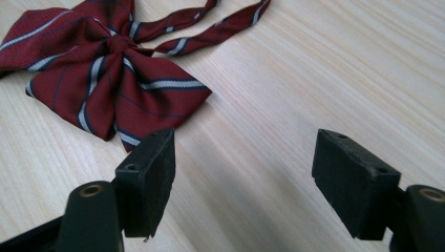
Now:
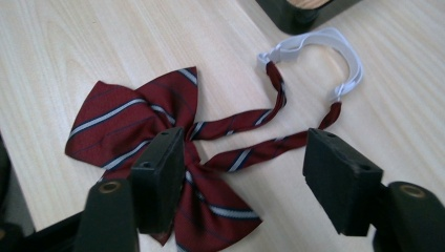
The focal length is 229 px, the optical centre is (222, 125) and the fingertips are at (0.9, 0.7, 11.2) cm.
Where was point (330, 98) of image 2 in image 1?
out of view
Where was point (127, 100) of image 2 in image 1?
[56, 14]
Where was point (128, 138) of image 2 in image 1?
[59, 42]
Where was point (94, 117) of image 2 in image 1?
[23, 33]
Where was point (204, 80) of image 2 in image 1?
out of view
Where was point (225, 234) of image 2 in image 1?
[175, 110]
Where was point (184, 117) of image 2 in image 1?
[117, 14]
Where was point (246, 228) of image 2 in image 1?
[196, 99]
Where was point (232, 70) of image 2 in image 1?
out of view
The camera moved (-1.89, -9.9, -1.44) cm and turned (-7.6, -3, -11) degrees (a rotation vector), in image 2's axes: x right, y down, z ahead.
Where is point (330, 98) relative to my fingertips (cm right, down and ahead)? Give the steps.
Match in image 1: out of view, so can't triangulate
Depth by eye ~ 17.3 cm
Right of the camera ~ 8.3 cm
Down from the camera ~ -2.1 cm
Offset = (right, down, depth) - fingertips = (8.3, -2.1, 17.3) - (0.9, 0.7, 11.2) = (7.4, -2.8, 6.1) cm
Between the fingers? no
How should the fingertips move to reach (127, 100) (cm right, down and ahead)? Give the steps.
Match in image 1: (56, 14)
Lens distortion: small
Corrected for the turn = (56, 14) rotated by (7.6, 3, 11) degrees = (88, -53)
Parallax in y = -53 - 100 = -153 px
Pixels from centre = -53 - 125 = -178 px
Depth = (focal length * move down - pixels from centre * move ahead) / parallax = (229 * (-9.9) - (-178) * (-1.44)) / (-153) = (-2267.1 - 256.32) / (-153) = -2523.42 / (-153) = 16.5 cm
Right of the camera = (x - centre x) * depth / focal length = (127 - 222) * 16.5 / 229 = -6.8 cm
Down from the camera = (y - centre y) * depth / focal length = (100 - 125) * 16.5 / 229 = -1.8 cm
Offset = (right, down, depth) - fingertips = (-6.8, -1.8, 16.5) - (0.9, 0.7, 11.2) = (-7.7, -2.5, 5.3) cm
Between the fingers? no
